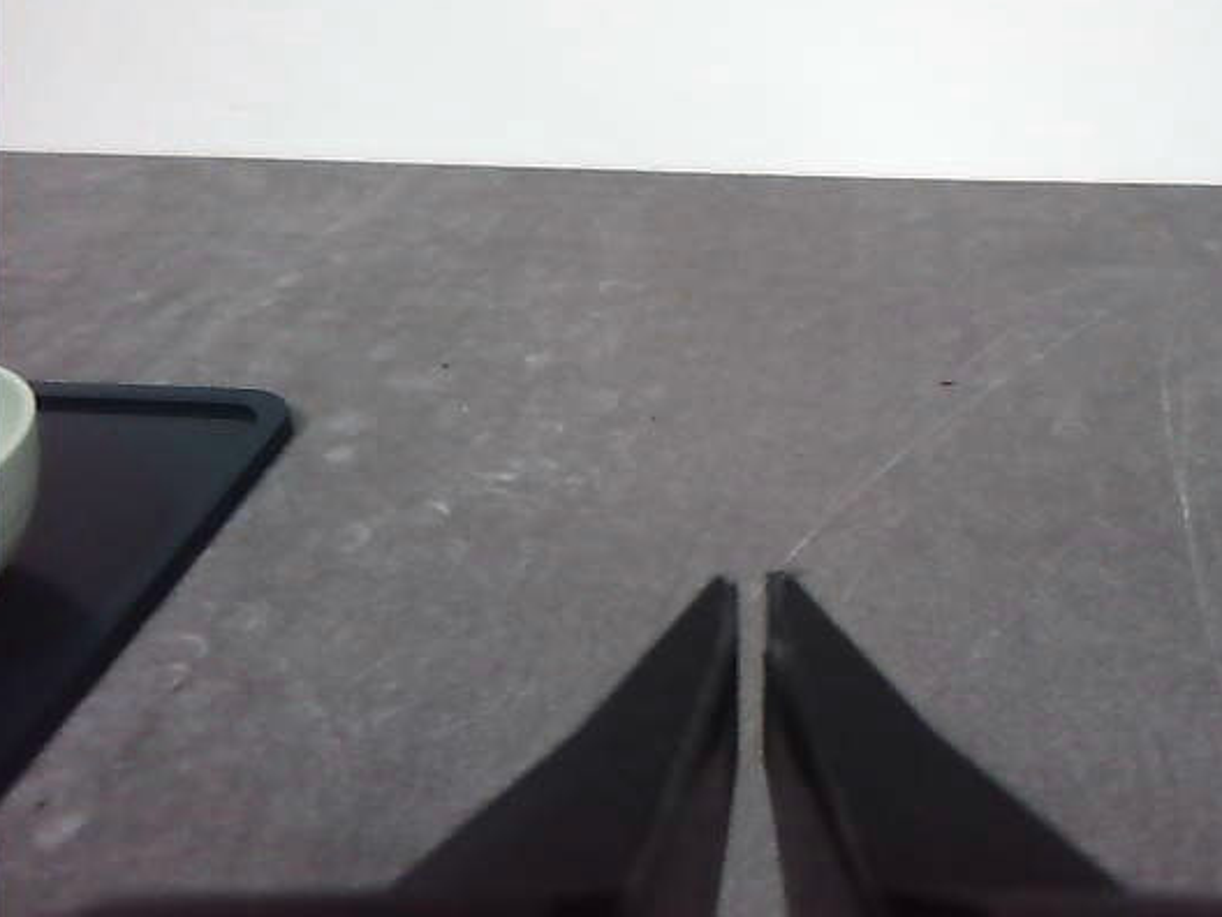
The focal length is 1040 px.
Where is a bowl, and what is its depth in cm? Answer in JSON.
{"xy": [5, 452], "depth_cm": 29.2}
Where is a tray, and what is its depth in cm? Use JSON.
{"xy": [126, 475], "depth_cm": 38.5}
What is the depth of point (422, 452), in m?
0.409
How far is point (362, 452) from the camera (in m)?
0.408
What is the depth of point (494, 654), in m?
0.314
